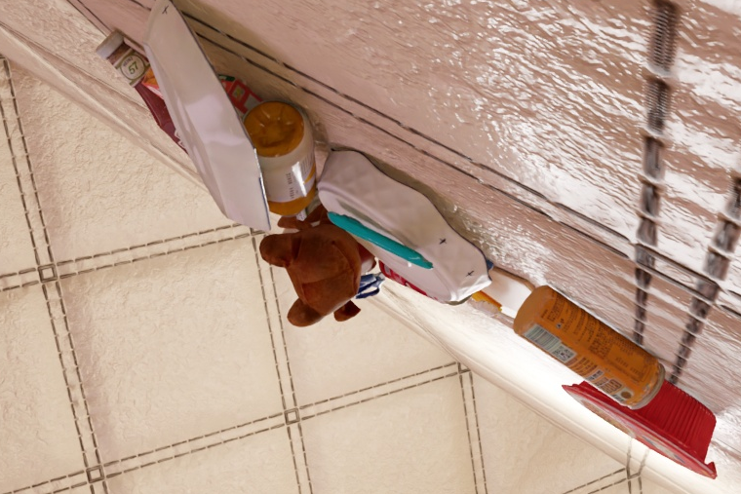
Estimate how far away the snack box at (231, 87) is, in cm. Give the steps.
Edge pixels: (143, 76), (262, 102)
True size ≈ 12.4 cm
Apparent size = √((262 − 143)² + (102 − 76)²) = 122 px
Focal length ≈ 890 px
Depth = focal length × true size / apparent size = 890 × 12.4 / 122 = 90.5 cm
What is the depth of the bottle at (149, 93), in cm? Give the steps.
Edge pixels: (97, 46), (183, 148)
True size ≈ 15.4 cm
Apparent size = √((183 − 97)² + (148 − 46)²) = 133 px
Depth = focal length × true size / apparent size = 890 × 15.4 / 133 = 103.1 cm
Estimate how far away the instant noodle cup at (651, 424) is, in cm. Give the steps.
Edge pixels: (569, 384), (716, 477)
True size ≈ 19.9 cm
Apparent size = √((716 − 569)² + (477 − 384)²) = 174 px
Depth = focal length × true size / apparent size = 890 × 19.9 / 174 = 101.8 cm
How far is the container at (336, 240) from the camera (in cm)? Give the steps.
Edge pixels: (288, 228), (370, 273)
True size ≈ 13.5 cm
Apparent size = √((370 − 288)² + (273 − 228)²) = 94 px
Depth = focal length × true size / apparent size = 890 × 13.5 / 94 = 127.8 cm
